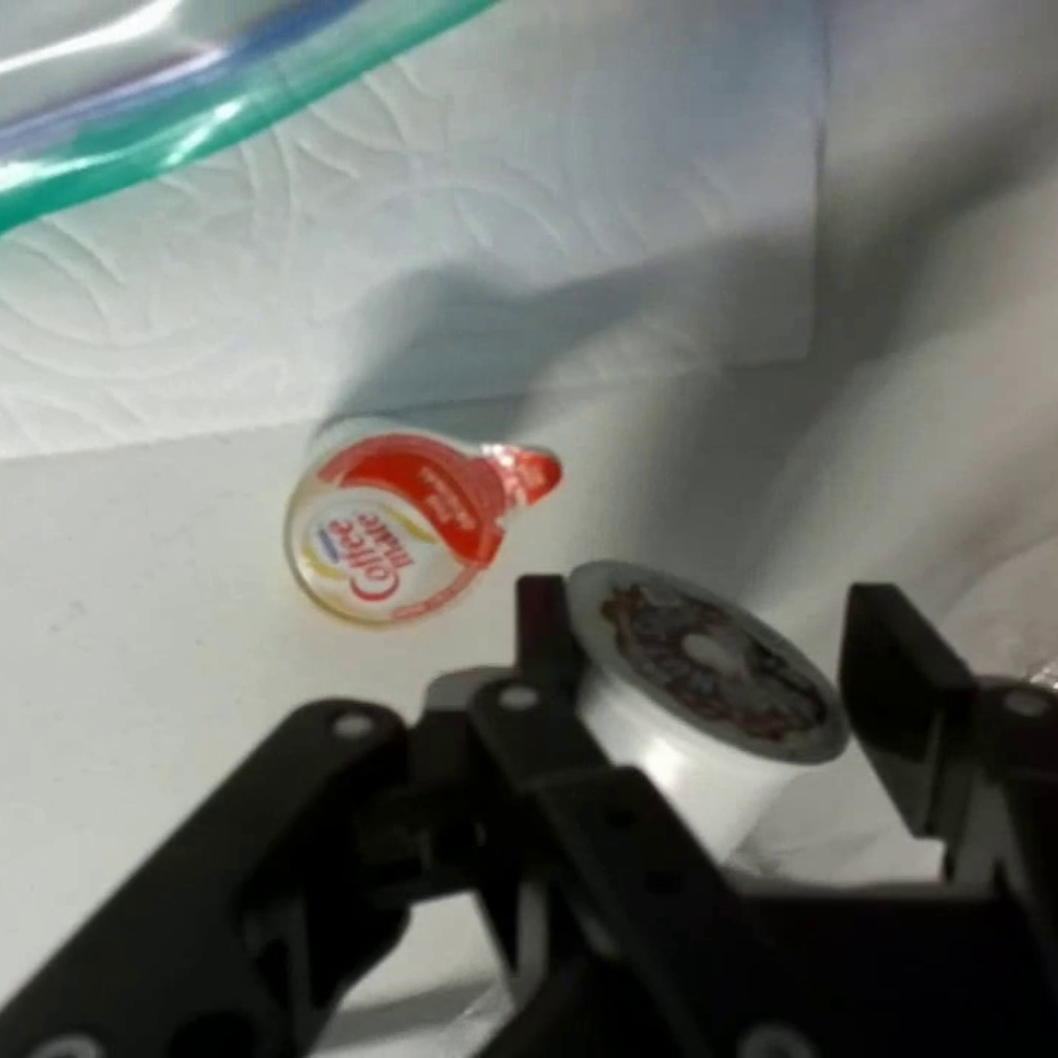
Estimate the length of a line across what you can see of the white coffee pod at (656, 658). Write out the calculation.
True size ≈ 4.7 cm
Endpoints: (570, 575), (787, 784)
Size in the image = √((787 - 570)² + (784 - 575)²) = 301 px
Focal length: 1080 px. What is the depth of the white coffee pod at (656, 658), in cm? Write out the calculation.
Depth = focal length × true size / size in the image = 1080 × 4.7 / 301 = 16.9 cm
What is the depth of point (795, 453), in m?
0.210
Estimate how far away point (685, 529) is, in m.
0.210
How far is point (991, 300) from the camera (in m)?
0.207
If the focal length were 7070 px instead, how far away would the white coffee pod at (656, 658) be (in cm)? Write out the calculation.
Depth = focal length × true size / size in the image = 7070 × 4.7 / 301 = 110.4 cm
